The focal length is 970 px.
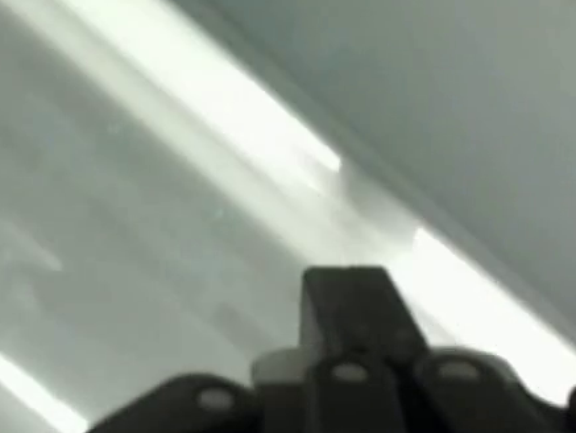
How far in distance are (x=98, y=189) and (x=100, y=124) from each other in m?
0.02

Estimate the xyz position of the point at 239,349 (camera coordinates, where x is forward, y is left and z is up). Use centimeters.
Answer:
(31.0, 1.6, -4.2)

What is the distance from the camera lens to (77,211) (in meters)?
0.30

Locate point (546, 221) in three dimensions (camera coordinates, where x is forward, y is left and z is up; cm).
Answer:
(38.6, -9.7, -0.2)

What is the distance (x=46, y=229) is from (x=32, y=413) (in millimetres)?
58

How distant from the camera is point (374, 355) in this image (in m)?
0.14

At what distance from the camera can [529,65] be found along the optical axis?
0.39 meters

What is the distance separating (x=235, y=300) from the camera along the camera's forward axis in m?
0.31

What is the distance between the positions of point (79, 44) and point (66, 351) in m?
0.10

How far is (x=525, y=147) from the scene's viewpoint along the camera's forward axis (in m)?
0.39

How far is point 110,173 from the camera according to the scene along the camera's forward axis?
30.3cm

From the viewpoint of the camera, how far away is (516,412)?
0.12 meters

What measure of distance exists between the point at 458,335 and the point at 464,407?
0.471ft

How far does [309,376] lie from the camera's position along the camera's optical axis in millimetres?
130

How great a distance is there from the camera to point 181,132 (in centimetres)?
31.0

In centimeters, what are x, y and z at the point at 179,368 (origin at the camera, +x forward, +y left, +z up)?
(30.6, 3.5, -4.8)

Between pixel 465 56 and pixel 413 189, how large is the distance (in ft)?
0.18
